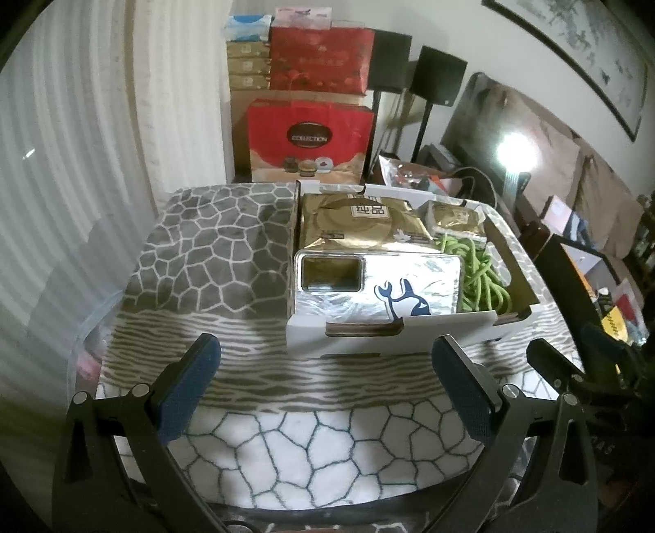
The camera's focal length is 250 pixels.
The distance from the camera to the spot at pixel (156, 101) is 0.253 metres.
Of the two, the spot at pixel (508, 323) and the spot at pixel (428, 73), the farther is the spot at pixel (428, 73).
A string stretched from the spot at pixel (156, 101) to the spot at pixel (428, 73) would measure 0.902 metres.
The spot at pixel (391, 306) is at a depth of 0.223 metres.
In this photo, of the spot at pixel (253, 102) and the spot at pixel (321, 212), the one closer to the camera is the spot at pixel (321, 212).
The spot at pixel (240, 418) appears at a camera distance of 0.166 metres.
